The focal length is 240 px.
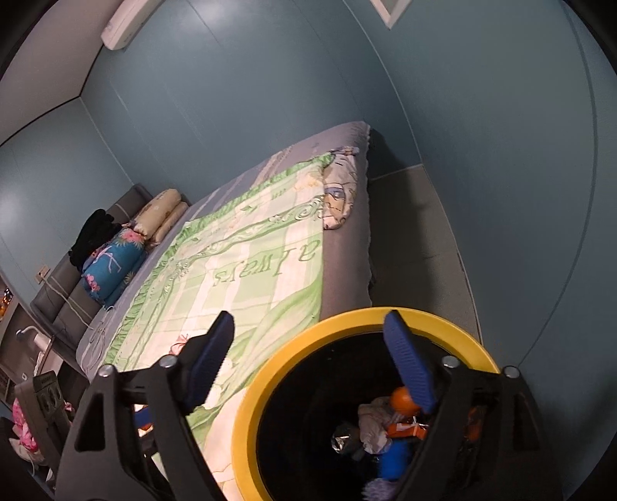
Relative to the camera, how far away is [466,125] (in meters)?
0.320

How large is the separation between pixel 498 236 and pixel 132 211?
2.841 metres

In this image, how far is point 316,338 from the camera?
10.14 inches

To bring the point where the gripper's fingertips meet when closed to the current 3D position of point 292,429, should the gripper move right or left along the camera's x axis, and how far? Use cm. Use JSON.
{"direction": "left", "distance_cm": 2.4}

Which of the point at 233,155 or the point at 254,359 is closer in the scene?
the point at 254,359

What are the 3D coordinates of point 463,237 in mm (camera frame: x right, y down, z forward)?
(549, -43, 722)

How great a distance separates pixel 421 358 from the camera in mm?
77

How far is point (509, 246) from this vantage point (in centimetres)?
28.8

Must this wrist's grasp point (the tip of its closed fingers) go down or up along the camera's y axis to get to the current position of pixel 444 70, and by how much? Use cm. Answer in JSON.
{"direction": "up", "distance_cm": 35.8}

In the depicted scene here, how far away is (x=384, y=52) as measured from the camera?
0.806 metres

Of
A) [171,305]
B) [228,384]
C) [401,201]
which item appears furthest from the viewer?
[401,201]

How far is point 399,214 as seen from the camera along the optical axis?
1222 millimetres

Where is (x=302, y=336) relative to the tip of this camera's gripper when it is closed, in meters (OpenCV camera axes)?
(-0.009, 0.064, 0.134)

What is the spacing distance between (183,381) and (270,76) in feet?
5.627

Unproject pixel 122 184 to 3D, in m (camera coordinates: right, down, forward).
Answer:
(-2.169, -0.764, 2.034)

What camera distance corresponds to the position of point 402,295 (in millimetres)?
853

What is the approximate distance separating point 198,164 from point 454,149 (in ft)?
6.577

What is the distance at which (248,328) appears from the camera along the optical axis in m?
0.427

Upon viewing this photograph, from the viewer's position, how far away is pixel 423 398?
6.5 centimetres

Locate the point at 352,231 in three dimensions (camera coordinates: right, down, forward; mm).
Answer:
(110, -48, 609)

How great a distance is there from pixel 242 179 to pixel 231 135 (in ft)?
1.280

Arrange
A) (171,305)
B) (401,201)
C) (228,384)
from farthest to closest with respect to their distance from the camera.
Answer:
(401,201) > (171,305) > (228,384)

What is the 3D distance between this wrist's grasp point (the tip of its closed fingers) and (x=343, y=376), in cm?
18.8

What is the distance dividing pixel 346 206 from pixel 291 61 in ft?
4.045

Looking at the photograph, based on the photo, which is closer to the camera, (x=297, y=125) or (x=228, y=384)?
(x=228, y=384)

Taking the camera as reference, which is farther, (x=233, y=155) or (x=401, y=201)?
(x=233, y=155)

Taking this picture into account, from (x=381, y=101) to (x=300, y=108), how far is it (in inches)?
21.24
